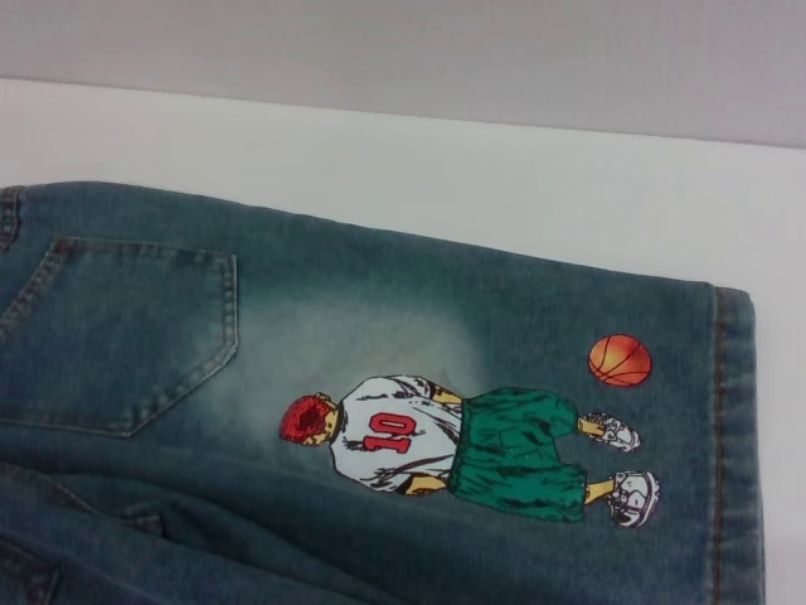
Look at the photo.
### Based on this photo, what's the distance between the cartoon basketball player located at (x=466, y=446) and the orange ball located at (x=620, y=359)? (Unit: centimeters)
about 8.2 centimetres

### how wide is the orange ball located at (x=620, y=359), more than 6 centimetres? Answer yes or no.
no

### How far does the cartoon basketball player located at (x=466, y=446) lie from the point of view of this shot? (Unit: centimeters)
about 33.4 centimetres

